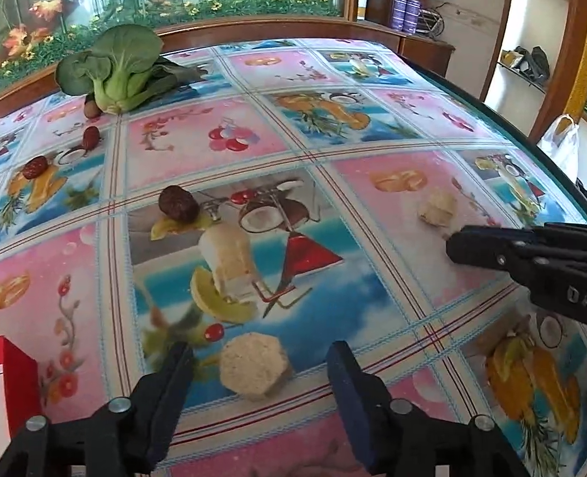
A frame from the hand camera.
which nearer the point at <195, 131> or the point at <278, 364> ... point at <278, 364>
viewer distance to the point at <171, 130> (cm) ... 24.2
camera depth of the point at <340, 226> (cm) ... 17.4
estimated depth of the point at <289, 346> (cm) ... 12.4
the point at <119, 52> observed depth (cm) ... 23.2
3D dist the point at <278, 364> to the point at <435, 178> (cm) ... 19.2
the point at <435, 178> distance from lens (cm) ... 22.3
